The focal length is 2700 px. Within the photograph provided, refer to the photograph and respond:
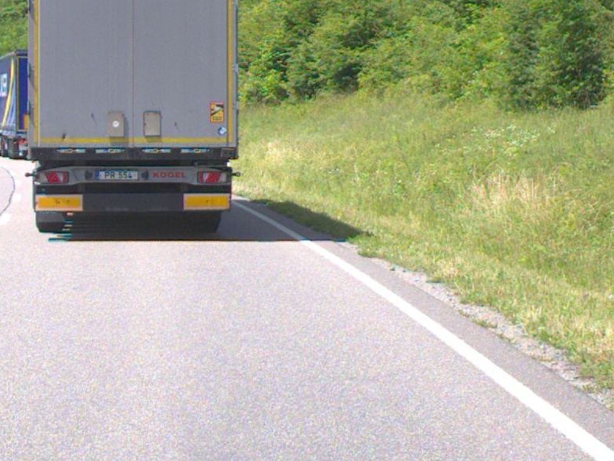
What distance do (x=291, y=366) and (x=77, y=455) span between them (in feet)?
14.9

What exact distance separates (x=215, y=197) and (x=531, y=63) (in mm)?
30828

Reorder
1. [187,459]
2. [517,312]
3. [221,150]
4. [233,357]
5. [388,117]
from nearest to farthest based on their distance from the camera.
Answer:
[187,459], [233,357], [517,312], [221,150], [388,117]

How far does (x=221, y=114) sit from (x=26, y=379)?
16.2 m

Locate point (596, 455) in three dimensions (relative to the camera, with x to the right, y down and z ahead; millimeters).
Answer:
(1312, 1012, 12373)

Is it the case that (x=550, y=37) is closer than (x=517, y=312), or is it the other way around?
(x=517, y=312)

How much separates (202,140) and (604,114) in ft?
72.7

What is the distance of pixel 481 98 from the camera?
72.1 m

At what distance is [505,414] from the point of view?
555 inches

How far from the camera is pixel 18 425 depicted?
13.4 metres

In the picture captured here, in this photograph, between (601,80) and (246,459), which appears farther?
(601,80)

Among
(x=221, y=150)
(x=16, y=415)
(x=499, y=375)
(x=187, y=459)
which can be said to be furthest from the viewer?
(x=221, y=150)

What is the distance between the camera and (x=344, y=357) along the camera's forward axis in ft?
56.7

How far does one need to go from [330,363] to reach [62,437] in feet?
13.7

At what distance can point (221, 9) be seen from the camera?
31753 millimetres

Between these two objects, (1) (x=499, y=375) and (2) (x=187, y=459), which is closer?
(2) (x=187, y=459)

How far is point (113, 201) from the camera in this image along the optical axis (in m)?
31.9

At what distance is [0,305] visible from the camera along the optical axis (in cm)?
2169

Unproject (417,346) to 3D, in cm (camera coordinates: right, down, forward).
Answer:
(73, 76, 1793)

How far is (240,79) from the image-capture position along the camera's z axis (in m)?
31.8

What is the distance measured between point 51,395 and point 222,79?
17202mm

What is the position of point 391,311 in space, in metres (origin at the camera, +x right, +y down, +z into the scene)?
(0.66, 0.63, 21.20)

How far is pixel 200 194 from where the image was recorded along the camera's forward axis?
32.9m
